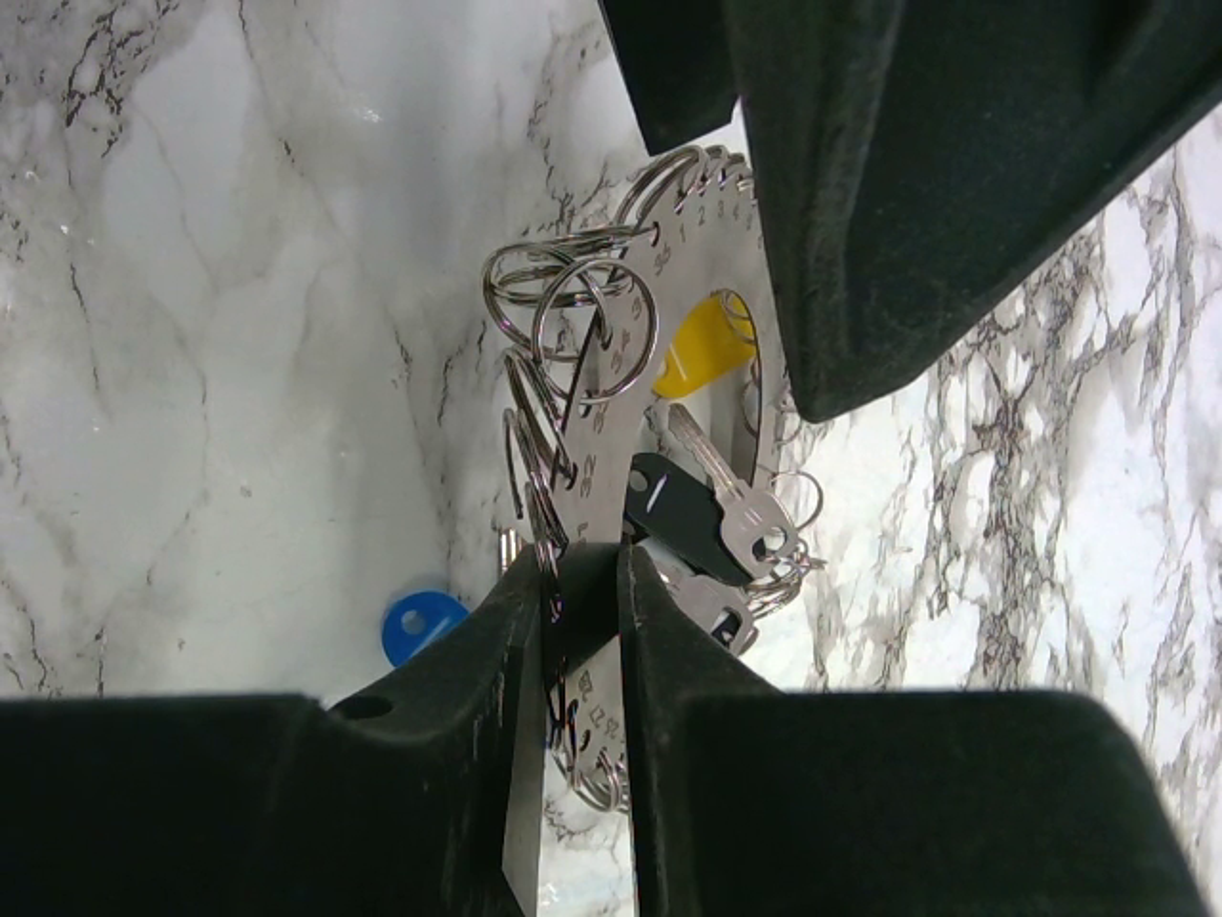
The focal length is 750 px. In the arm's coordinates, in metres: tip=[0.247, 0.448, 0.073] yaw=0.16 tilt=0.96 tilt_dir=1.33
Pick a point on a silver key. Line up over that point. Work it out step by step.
Silver key: pixel (753, 516)
Spot straight below the gripper: (489, 534)
Error right in the image ≈ 0.067 m
Error up in the image ≈ 0.003 m
Image right, in the arm's axes = (cos(yaw), sin(yaw)) = (cos(0.16), sin(0.16)) = (0.987, 0.159)
Image up, in the arm's axes = (-sin(yaw), cos(yaw)) = (-0.159, 0.987)
Move = error right * image right + error up * image up = 0.067 * (0.987, 0.159) + 0.003 * (-0.159, 0.987) = (0.066, 0.014) m
Target = tip + move = (0.247, 0.448) + (0.066, 0.014) = (0.313, 0.462) m
Distance to move = sqrt(0.066^2 + 0.014^2) = 0.067 m
Lined up before the move (within 0.02 m)? 0.067 >= 0.02, so no
